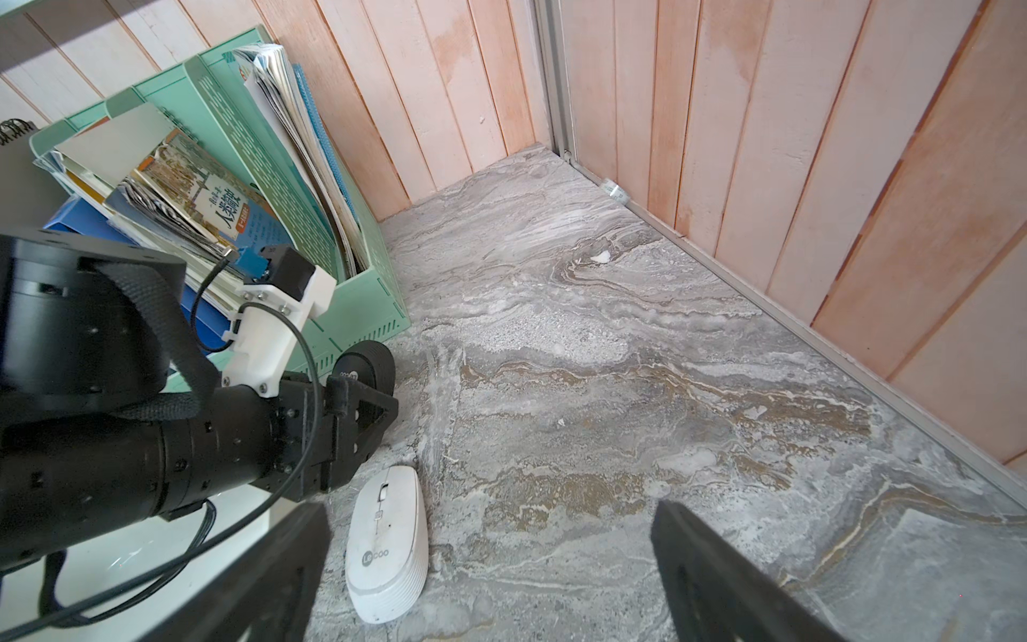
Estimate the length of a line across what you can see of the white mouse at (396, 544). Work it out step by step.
Real span ≈ 6.0 cm
Edge pixels: (347, 544), (427, 544)
Span in the image = 427 - 347 = 80 px
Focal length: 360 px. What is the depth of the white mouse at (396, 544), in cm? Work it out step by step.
Depth = focal length * real span / span in the image = 360 * 6.0 / 80 = 27.0 cm
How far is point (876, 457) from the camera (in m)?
0.23
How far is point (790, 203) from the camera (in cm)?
31.6
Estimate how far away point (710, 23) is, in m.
0.32
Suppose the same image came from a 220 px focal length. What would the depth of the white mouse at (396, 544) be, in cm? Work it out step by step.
Depth = focal length * real span / span in the image = 220 * 6.0 / 80 = 16.5 cm
